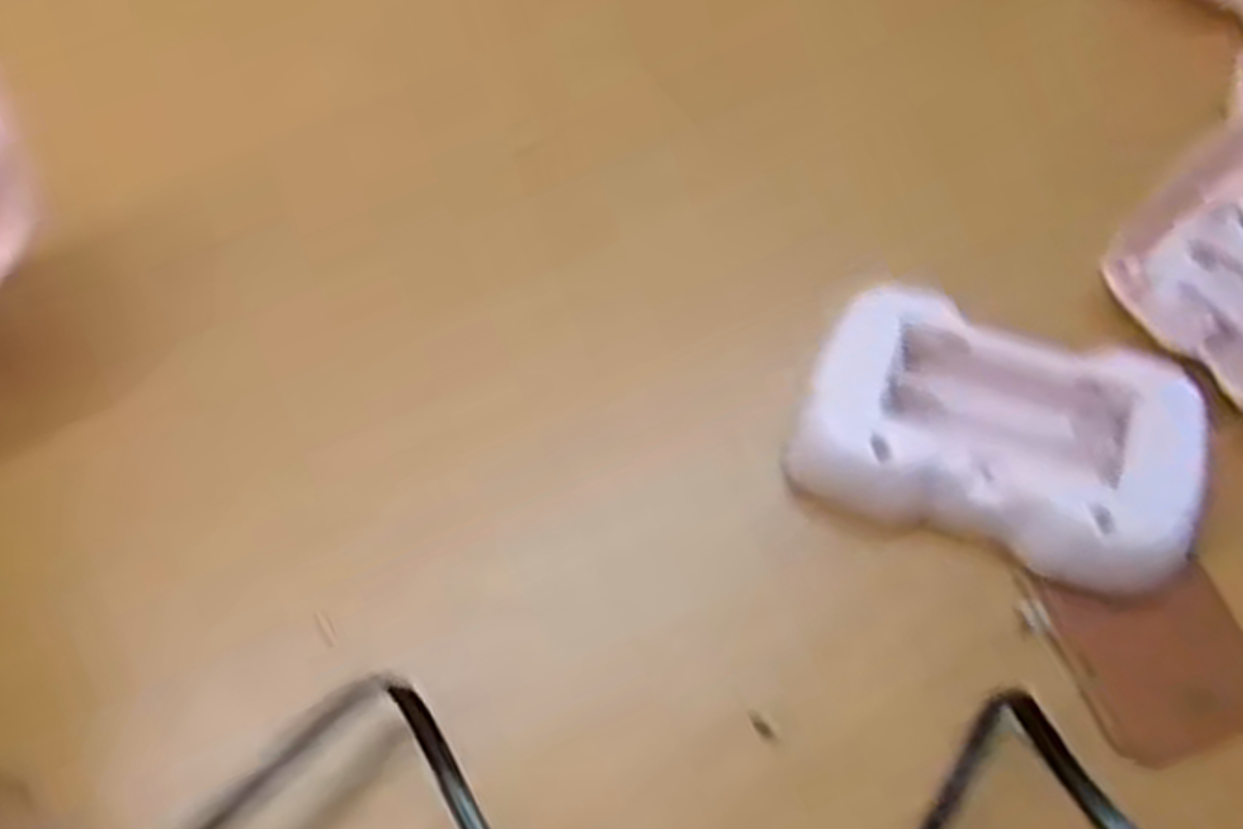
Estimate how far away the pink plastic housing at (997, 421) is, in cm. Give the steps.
Edges: (808, 378), (1208, 502)
True size ≈ 9.3 cm
Size in pixels = √((1208 - 808)² + (502 - 378)²) = 419 px
Focal length ≈ 1440 px
Distance from the camera = focal length · true size / size in pixels = 1440 · 9.3 / 419 = 32.0 cm
